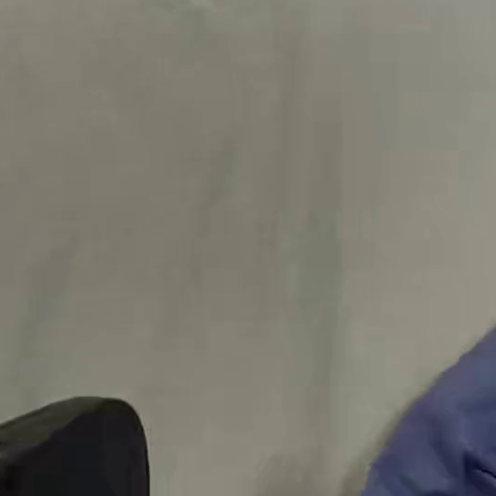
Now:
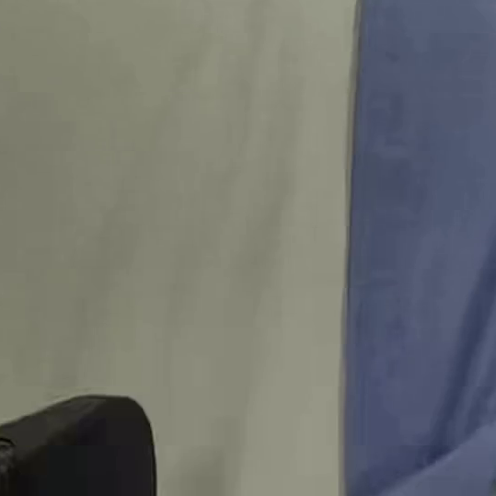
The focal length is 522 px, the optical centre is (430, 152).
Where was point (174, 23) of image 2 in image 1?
[200, 131]
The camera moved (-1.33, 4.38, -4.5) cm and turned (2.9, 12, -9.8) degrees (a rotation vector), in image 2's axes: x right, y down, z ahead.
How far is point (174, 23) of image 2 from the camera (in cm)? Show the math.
Same point in image 1: (200, 131)
Lens distortion: too large to triangulate
Estimated depth ≈ 23.3 cm
